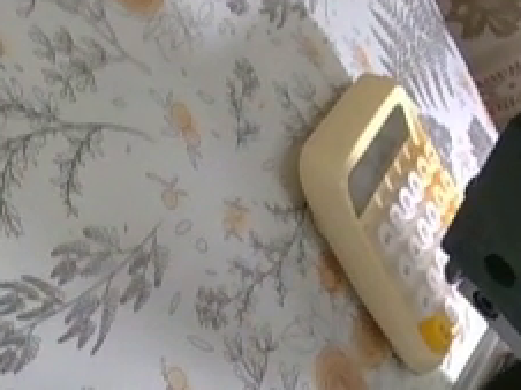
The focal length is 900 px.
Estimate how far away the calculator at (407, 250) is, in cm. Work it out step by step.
Real size ≈ 13.2 cm
Edges: (334, 106), (455, 342)
Size in the image = sqrt((455 - 334)^2 + (342 - 106)^2) = 265 px
Distance = focal length * real size / size in the image = 900 * 13.2 / 265 = 44.8 cm
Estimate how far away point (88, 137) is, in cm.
32.9
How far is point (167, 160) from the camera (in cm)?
35.9
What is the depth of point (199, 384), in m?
0.33
